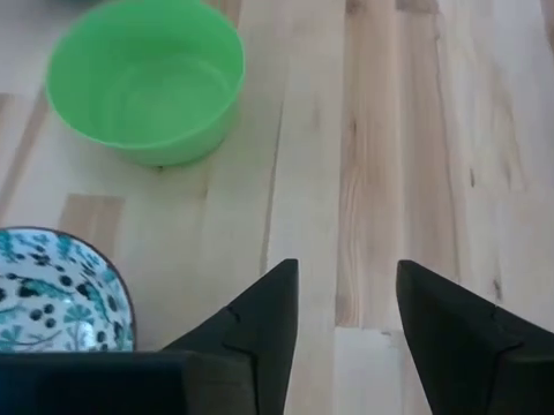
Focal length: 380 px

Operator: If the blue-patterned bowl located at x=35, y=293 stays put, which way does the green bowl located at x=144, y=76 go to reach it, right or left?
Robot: left
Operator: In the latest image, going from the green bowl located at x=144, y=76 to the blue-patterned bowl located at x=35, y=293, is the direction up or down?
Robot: down
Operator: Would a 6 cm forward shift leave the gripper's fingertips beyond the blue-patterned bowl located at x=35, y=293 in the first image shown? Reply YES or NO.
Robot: NO
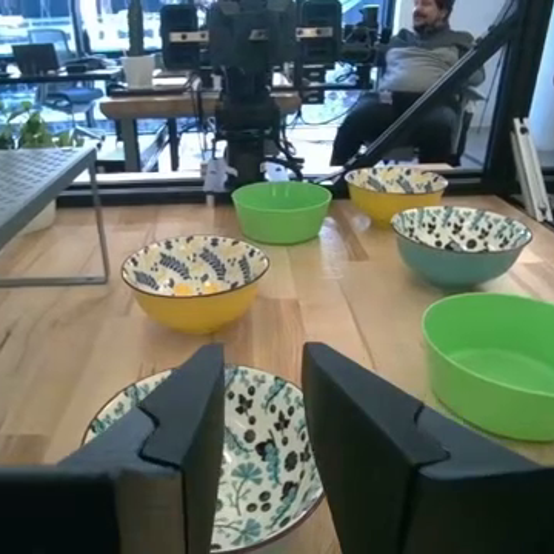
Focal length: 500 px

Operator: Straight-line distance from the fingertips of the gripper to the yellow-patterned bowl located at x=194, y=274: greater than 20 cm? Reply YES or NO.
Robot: YES
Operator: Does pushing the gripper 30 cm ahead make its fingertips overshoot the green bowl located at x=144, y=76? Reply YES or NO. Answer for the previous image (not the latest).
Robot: YES
